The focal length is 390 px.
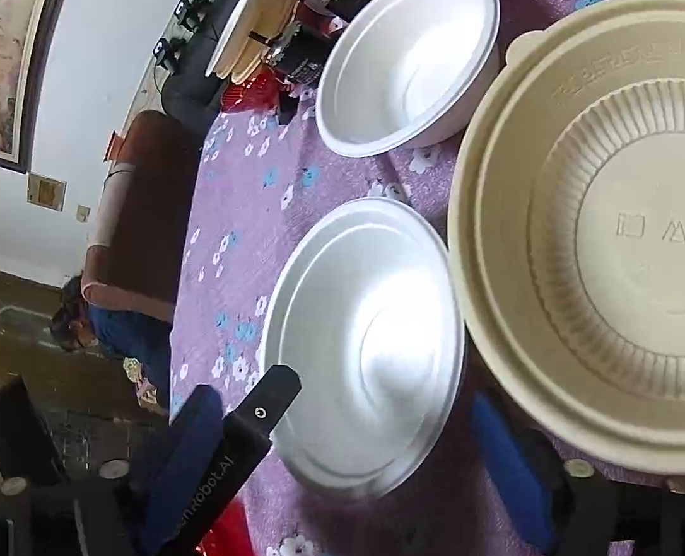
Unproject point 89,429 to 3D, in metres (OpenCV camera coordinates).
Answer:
(-1.974, 1.168, 2.390)

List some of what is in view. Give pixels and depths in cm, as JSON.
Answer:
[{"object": "beige bowl", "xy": [649, 256], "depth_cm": 10.3}]

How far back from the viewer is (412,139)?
0.175 meters

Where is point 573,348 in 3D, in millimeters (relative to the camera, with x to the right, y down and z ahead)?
(74, 22, 107)

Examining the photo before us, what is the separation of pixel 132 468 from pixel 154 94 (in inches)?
77.72

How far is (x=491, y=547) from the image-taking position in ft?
0.388

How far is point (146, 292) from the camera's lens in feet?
4.234

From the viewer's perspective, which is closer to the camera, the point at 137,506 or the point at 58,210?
the point at 137,506

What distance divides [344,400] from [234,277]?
23.2 centimetres

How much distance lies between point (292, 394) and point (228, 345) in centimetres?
21.3

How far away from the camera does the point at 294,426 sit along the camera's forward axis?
180 millimetres

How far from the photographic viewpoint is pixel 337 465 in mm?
157

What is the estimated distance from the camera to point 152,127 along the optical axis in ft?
5.143

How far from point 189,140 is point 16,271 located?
7.829ft

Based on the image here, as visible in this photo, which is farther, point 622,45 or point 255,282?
point 255,282

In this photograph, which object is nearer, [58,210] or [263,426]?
[263,426]

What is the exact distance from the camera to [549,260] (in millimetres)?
124

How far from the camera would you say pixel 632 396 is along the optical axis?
8.5 centimetres
